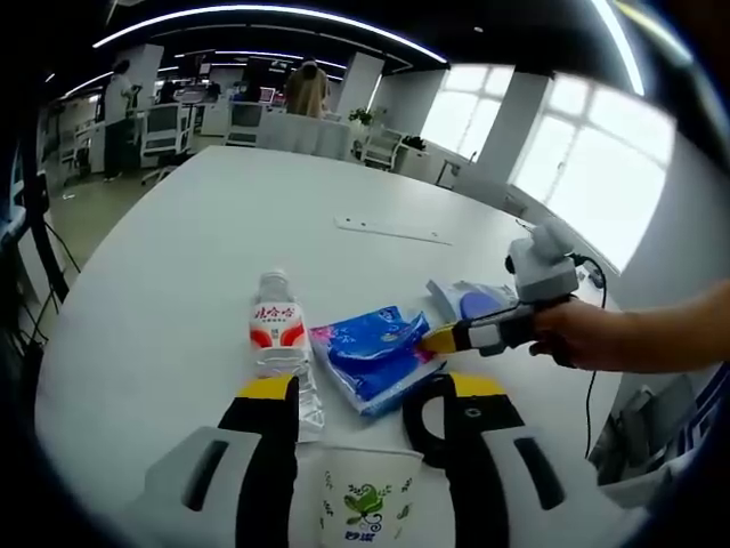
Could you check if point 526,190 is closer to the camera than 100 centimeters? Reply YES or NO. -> NO
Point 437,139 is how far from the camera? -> 370.6 centimeters
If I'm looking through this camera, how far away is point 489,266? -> 55.9 centimeters
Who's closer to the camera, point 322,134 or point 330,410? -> Point 330,410
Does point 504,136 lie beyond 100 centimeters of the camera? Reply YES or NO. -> YES
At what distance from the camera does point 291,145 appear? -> 92.1 centimeters
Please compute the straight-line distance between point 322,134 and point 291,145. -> 15.2 centimeters
